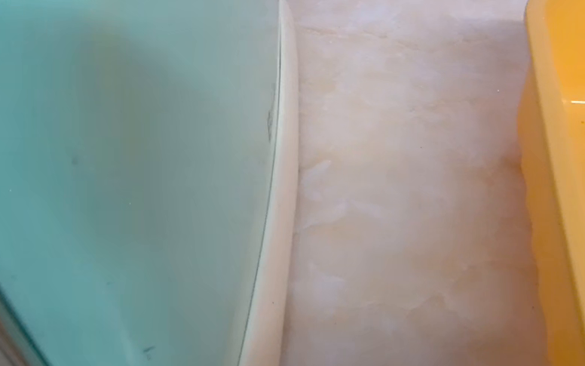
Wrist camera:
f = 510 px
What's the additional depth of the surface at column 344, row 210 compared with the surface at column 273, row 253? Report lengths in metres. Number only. 0.048
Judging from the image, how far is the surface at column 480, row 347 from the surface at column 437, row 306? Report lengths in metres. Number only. 0.020
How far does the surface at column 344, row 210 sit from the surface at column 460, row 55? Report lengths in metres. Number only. 0.135
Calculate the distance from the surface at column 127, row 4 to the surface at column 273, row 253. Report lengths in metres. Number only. 0.103
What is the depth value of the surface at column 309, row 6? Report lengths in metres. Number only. 0.334
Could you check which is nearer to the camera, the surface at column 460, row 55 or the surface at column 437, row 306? surface at column 437, row 306
